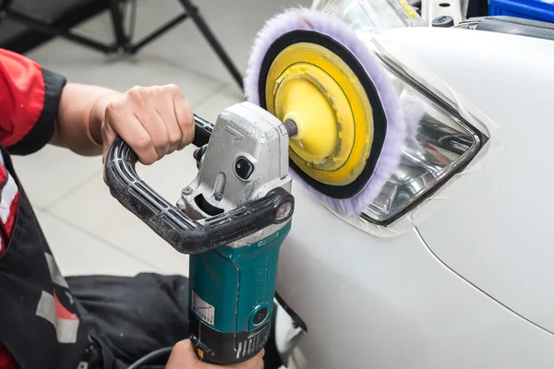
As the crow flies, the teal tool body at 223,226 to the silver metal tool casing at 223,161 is 0.09 m.
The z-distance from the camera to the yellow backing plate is 1.11 m.
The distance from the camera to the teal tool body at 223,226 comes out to 1.03 m.
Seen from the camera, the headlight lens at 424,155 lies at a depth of 1.13 m.
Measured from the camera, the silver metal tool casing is 1.09 m away.
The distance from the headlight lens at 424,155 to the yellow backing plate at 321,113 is 0.12 m.
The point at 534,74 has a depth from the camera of 1.03 m.
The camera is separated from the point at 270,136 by 1.05 m.
